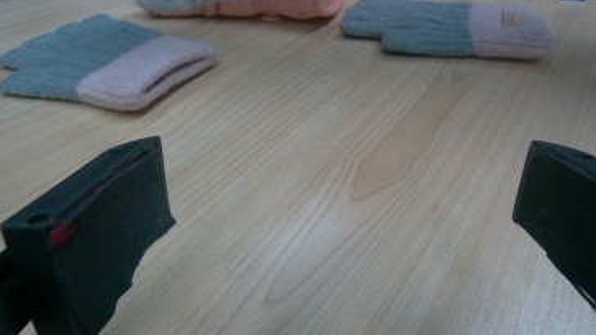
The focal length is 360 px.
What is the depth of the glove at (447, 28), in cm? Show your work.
True span ≈ 15.2 cm
Edge pixels: (343, 19), (550, 37)
Span in the image = √((550 - 343)² + (37 - 19)²) = 208 px
Distance = focal length · true span / span in the image = 360 · 15.2 / 208 = 26.3 cm
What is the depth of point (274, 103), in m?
0.223
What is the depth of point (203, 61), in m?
0.252
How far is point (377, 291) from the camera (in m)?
0.129
